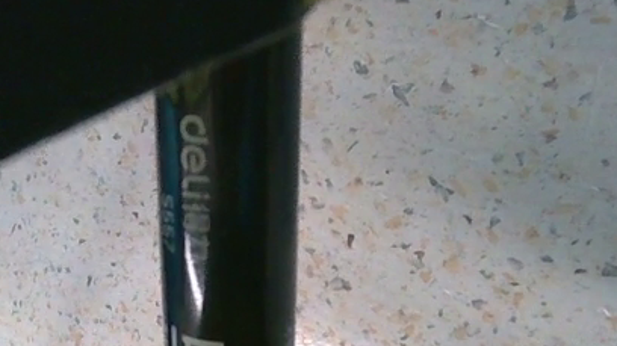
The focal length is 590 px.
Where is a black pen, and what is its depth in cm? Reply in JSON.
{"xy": [232, 280], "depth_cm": 6.2}
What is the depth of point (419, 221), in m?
0.138
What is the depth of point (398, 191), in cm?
14.0
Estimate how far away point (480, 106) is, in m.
0.127
